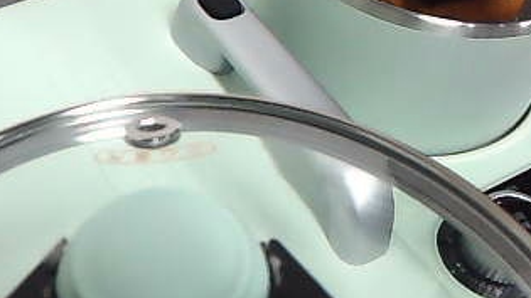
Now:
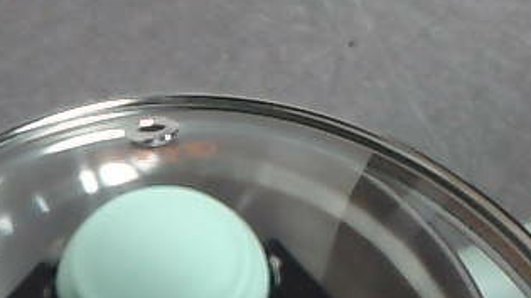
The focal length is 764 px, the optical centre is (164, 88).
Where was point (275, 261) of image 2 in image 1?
on the gripper
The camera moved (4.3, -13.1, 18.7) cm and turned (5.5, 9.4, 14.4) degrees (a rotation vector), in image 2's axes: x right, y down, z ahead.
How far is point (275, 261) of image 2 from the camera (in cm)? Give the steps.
In image 1: it moves with the camera, so can't triangulate
Depth ≈ 11.0 cm
